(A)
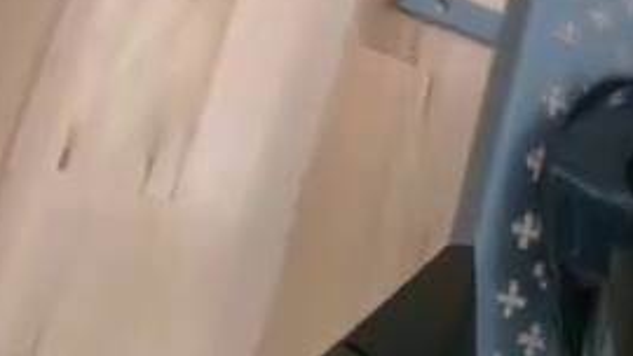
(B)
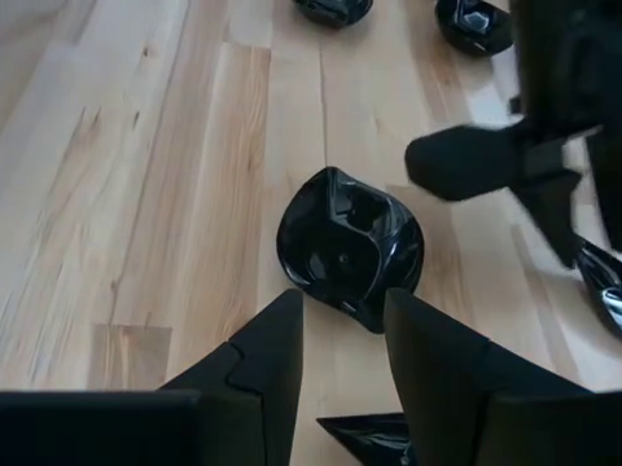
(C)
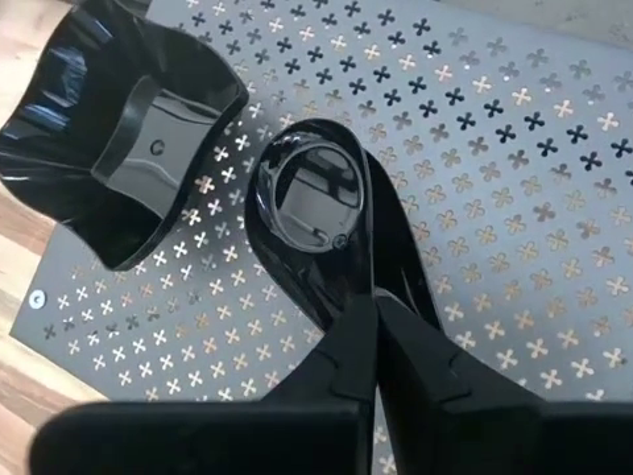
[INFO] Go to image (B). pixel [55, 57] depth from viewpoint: 32.1 cm
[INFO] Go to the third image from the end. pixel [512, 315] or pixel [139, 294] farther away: Pixel [139, 294]
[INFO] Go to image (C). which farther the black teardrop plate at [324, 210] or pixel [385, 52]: Pixel [385, 52]
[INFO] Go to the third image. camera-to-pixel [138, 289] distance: 20.4 cm
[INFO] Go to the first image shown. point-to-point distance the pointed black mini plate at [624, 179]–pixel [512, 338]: 4.5 cm
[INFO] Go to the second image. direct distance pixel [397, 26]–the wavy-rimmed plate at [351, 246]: 30.6 cm
